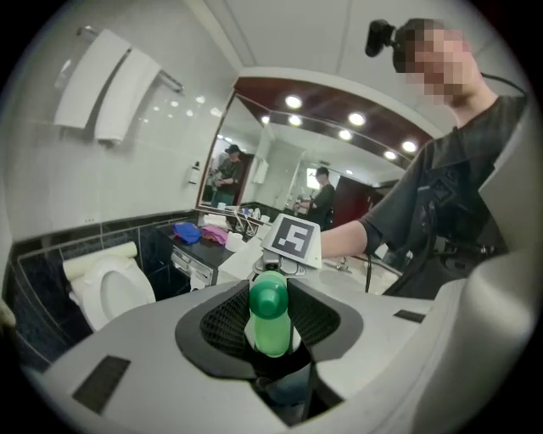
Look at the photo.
Operator: Say the depth of the spot at x=380, y=288.
Robot: roughly 0.752 metres
Operator: Say the depth of the spot at x=320, y=114.
Robot: roughly 0.849 metres
Operator: Say the depth of the spot at x=310, y=156.
Robot: roughly 2.334 metres
Operator: Say the depth of the spot at x=358, y=271.
Robot: roughly 0.952 metres
